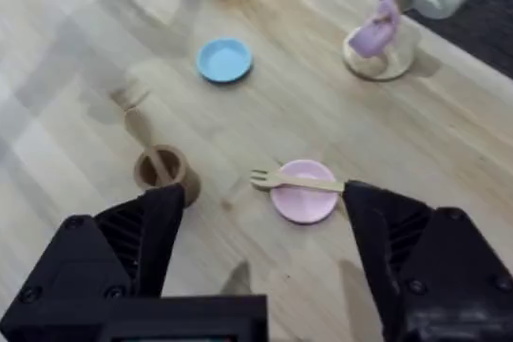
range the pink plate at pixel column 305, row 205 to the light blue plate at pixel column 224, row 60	25 cm
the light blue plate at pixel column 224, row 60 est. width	8 cm
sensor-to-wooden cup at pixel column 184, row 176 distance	38 cm
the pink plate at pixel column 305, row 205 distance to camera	41 cm
